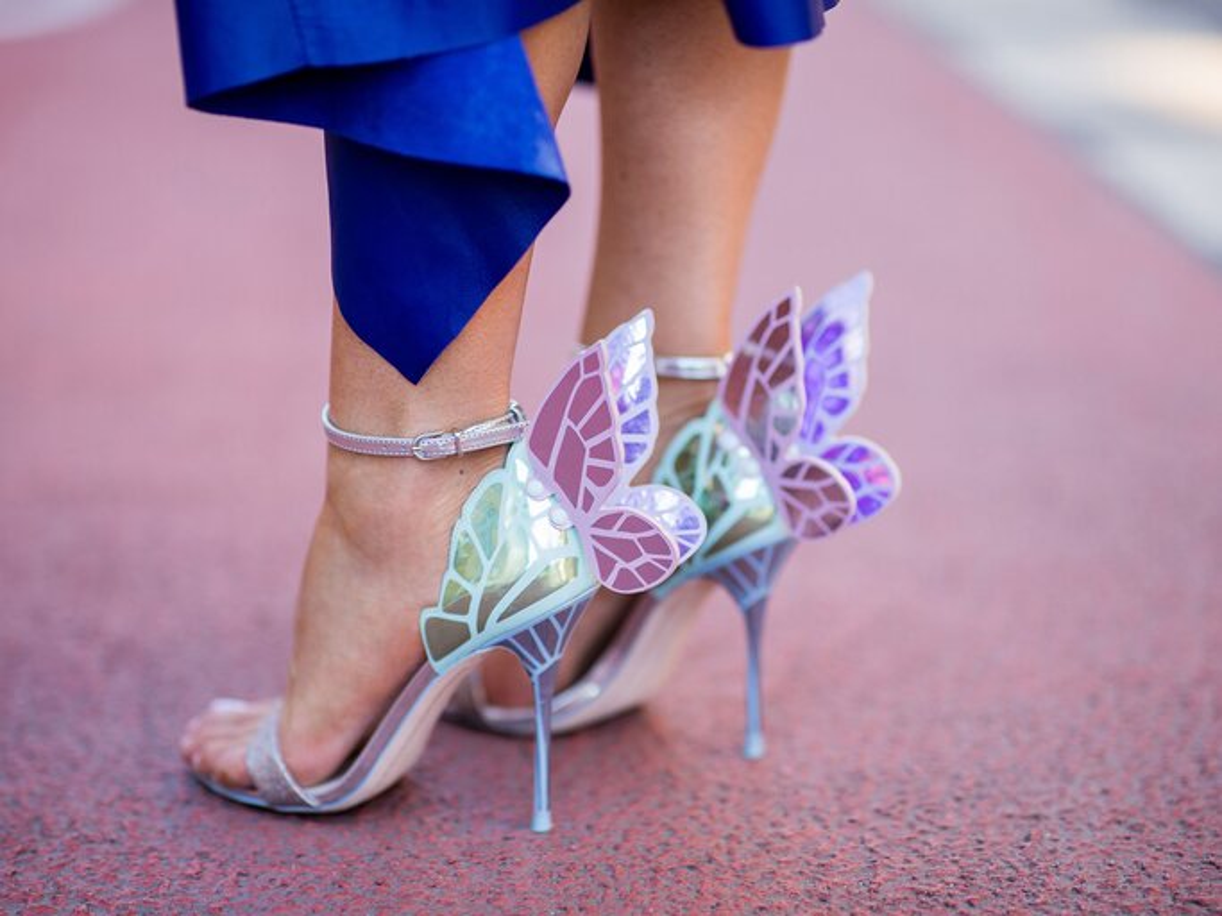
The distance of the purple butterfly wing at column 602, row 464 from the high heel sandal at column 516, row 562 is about 60mm.
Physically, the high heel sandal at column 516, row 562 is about 252mm in length.
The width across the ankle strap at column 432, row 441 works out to 11mm.
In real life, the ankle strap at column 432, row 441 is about 83mm long.
